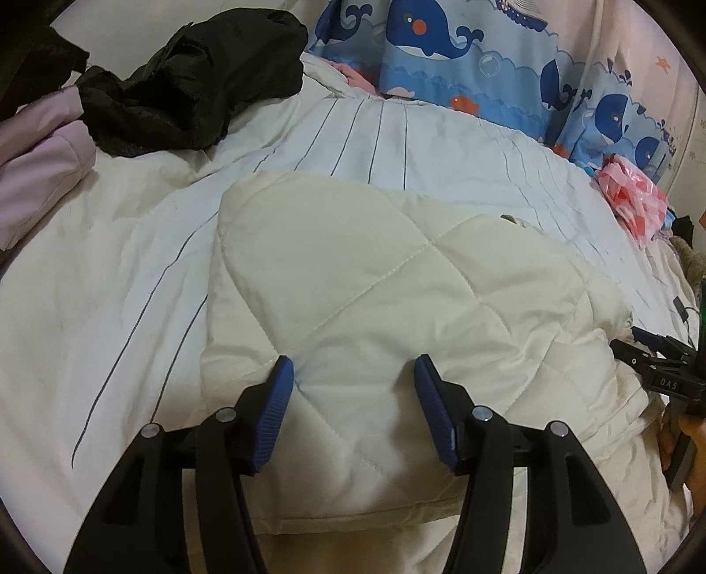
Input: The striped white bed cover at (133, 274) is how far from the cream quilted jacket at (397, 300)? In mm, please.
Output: 213
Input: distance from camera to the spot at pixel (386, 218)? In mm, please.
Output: 166
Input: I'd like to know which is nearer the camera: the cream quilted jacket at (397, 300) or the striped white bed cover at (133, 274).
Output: cream quilted jacket
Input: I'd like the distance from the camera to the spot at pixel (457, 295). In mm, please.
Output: 144
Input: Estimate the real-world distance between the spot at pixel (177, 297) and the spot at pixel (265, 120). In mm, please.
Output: 410
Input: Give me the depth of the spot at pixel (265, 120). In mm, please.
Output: 414
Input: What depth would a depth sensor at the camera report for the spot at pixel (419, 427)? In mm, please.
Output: 108
